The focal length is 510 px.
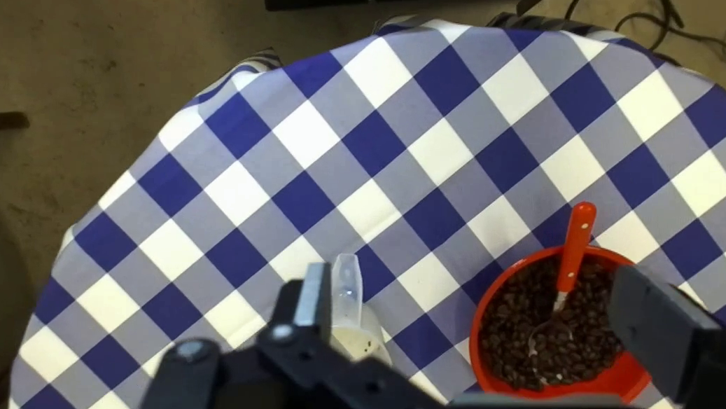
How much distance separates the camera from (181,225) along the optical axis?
46.9 centimetres

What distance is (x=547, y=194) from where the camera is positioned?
0.457 meters

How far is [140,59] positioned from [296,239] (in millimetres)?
894

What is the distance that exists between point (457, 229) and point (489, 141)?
8.3cm

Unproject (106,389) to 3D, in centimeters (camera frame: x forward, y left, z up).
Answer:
(50.1, 25.1, -18.1)

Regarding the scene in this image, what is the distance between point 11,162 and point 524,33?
1.225m

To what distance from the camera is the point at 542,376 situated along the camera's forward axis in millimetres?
473

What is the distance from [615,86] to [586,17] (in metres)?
0.818

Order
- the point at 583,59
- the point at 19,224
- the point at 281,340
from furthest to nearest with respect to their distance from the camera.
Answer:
the point at 19,224 → the point at 583,59 → the point at 281,340

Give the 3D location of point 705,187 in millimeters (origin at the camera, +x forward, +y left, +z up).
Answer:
(453, -305, 15)

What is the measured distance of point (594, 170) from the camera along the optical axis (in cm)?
45.2

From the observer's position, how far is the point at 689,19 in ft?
3.713

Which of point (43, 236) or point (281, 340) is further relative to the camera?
point (43, 236)

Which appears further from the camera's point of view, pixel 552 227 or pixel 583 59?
pixel 552 227

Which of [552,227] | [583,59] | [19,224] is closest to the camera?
[583,59]

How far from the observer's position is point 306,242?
46.9cm

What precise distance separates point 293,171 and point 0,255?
114.4 cm

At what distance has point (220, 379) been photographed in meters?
0.101

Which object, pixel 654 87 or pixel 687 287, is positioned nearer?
pixel 654 87

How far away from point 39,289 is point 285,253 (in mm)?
1081

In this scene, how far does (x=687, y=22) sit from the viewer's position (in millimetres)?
1133

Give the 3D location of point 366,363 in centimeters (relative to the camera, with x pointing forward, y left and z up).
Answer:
(9.6, -0.1, -3.0)

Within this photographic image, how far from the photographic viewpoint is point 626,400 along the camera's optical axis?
45.9 centimetres
